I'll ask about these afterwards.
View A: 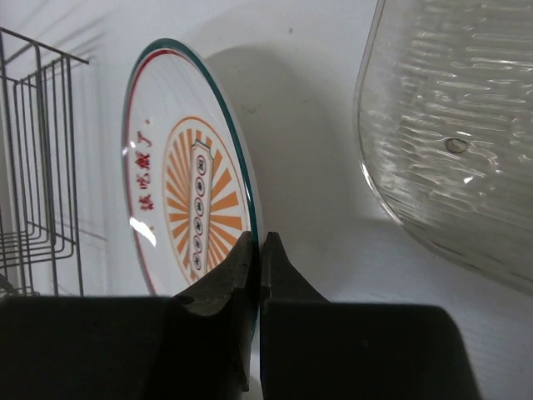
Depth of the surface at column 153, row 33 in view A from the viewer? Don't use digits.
Twenty-six centimetres
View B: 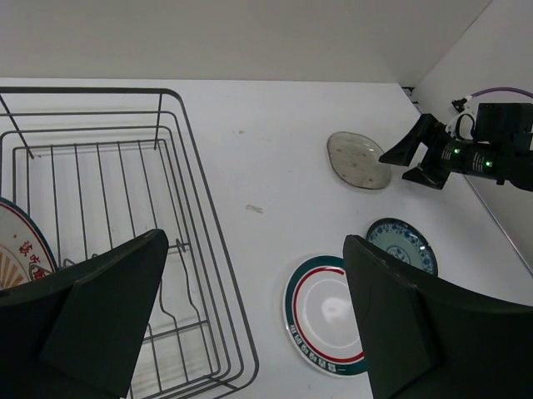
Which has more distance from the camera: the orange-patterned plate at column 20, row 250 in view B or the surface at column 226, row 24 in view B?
The surface at column 226, row 24 in view B
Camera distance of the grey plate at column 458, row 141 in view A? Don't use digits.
Thirteen centimetres
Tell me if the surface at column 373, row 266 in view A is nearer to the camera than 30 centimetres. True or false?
True
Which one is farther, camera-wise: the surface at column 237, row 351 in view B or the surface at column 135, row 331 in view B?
The surface at column 237, row 351 in view B
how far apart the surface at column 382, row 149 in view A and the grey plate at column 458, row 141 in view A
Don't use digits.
Three centimetres
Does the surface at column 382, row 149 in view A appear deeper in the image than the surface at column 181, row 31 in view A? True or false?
False
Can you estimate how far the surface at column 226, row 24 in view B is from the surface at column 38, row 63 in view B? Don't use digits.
Thirty-two centimetres
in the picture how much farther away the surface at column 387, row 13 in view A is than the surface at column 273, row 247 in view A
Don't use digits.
Two centimetres
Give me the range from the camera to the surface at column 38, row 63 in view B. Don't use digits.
Fifty-two centimetres
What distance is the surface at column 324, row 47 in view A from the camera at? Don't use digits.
Sixteen centimetres
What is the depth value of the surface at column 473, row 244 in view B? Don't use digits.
Sixty-eight centimetres
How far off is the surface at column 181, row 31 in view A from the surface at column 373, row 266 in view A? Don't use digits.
Twenty-one centimetres
